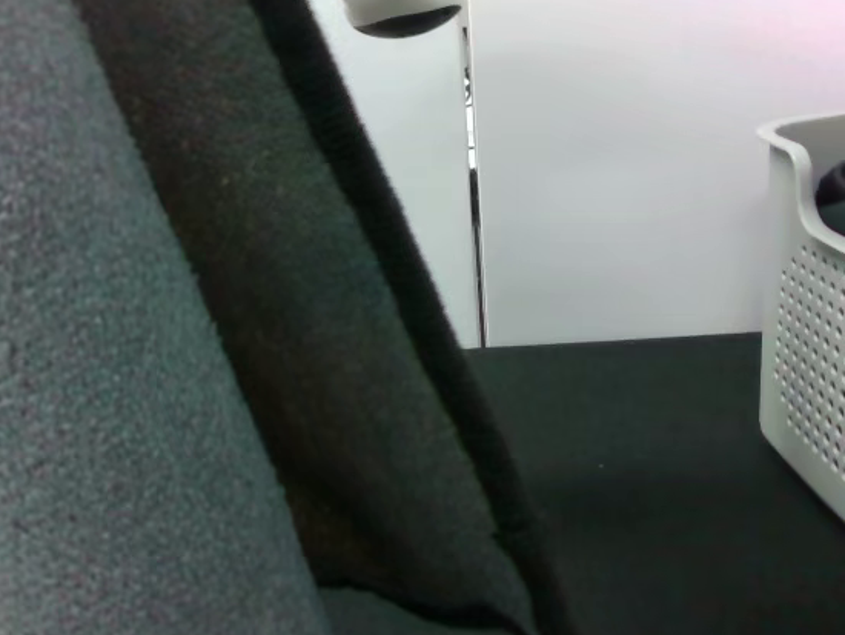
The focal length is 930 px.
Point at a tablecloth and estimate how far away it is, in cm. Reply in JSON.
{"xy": [629, 429], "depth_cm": 59.2}
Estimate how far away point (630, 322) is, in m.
0.710
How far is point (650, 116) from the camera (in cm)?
65.2
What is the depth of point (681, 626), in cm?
42.4
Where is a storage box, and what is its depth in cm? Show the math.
Pixel: (801, 305)
Endpoints: (800, 120), (800, 475)
Size in pixels = 475 - 120 = 355 px
True size ≈ 19.9 cm
Depth = focal length * true size / size in pixels = 930 * 19.9 / 355 = 52.1 cm
